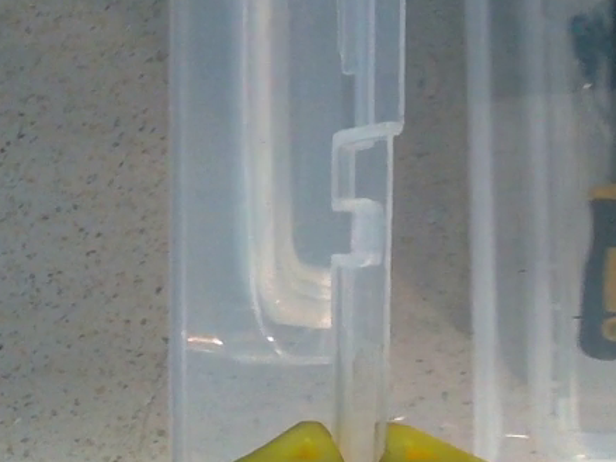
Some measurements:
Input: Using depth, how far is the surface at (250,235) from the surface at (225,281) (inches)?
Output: The distance is about 1.1 inches.
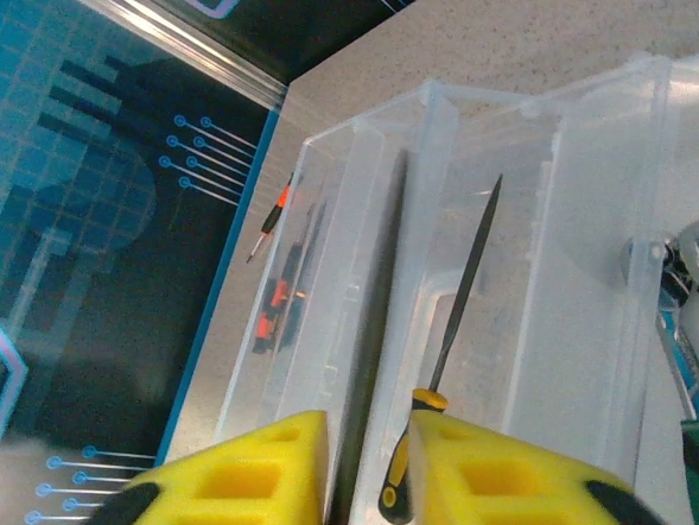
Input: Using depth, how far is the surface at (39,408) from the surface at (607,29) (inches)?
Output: The distance is about 31.1 inches.
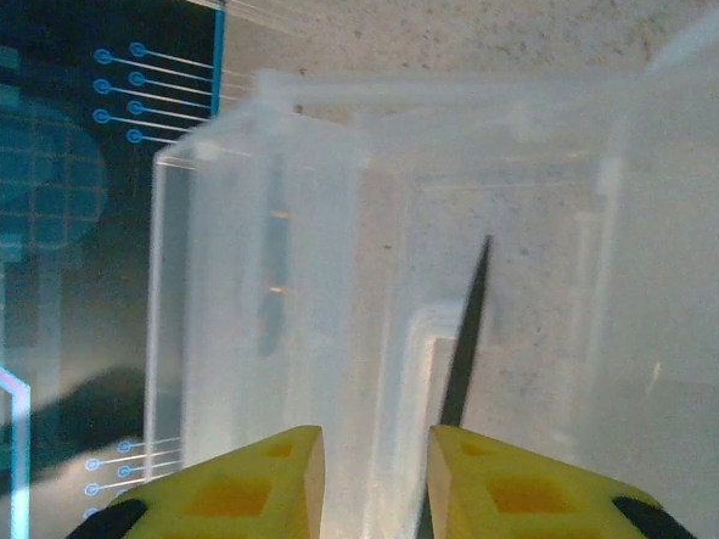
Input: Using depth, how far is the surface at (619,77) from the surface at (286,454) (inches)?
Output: The distance is about 6.3 inches.
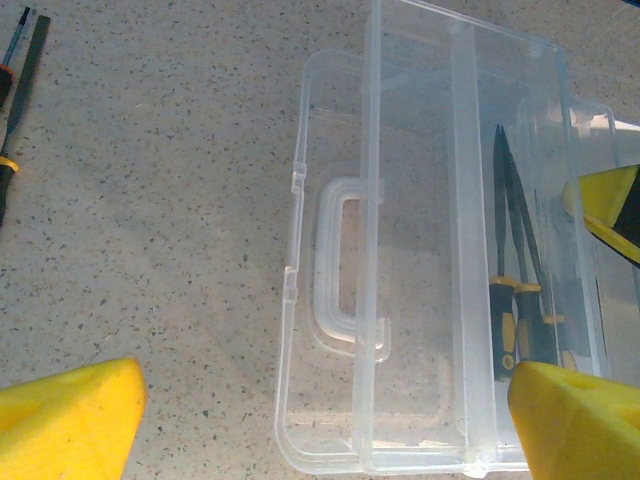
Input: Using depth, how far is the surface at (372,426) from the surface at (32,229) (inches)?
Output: The distance is about 9.3 inches.
